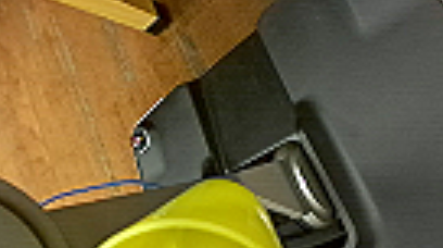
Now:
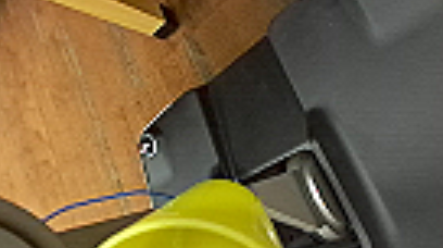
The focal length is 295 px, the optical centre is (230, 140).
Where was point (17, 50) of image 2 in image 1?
[10, 47]
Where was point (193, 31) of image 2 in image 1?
[186, 27]
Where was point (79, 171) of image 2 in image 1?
[73, 168]
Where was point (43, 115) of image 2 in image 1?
[37, 112]
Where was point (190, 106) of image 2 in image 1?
[182, 99]
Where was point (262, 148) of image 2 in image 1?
[252, 141]
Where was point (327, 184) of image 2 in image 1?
[314, 174]
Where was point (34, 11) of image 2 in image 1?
[27, 8]
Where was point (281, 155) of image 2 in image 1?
[271, 145]
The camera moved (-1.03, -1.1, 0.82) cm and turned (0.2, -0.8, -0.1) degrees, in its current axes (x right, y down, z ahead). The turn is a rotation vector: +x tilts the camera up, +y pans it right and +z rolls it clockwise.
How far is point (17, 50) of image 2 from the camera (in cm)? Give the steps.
Match in image 1: (10, 47)
Lens distortion: small
Without the rotation = (10, 47) rotated by (-0.2, 0.8, 0.1) degrees = (17, 49)
Disparity in y = 49 - 50 = -1 px, too small to triangulate
Estimated depth ≈ 172.2 cm
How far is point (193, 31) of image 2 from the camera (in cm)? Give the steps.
Match in image 1: (186, 27)
Lens distortion: small
Without the rotation = (186, 27) rotated by (-0.2, 0.8, 0.1) degrees = (190, 28)
Disparity in x = 190 - 193 = -3 px, too small to triangulate
Estimated depth ≈ 95.1 cm
